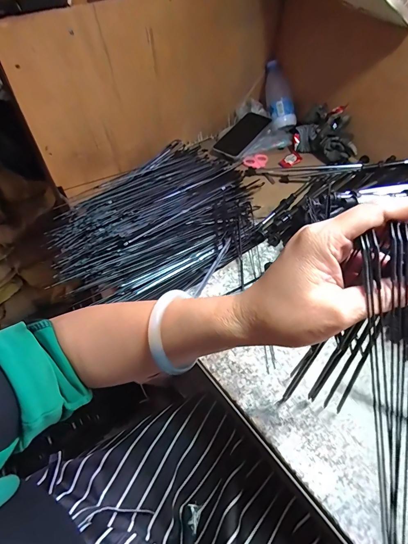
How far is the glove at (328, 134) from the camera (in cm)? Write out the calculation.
Edge pixels: (293, 148), (356, 148)
Physical size ≈ 14.1 cm
Size in pixels = 356 - 293 = 63 px
Focal length ≈ 310 px
Distance from the camera = focal length × physical size / size in pixels = 310 × 14.1 / 63 = 69.4 cm
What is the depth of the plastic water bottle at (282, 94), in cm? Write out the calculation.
Edge pixels: (270, 60), (284, 128)
Physical size ≈ 17.0 cm
Size in pixels = √((284 - 270)² + (128 - 60)²) = 69 px
Distance from the camera = focal length × physical size / size in pixels = 310 × 17.0 / 69 = 76.4 cm
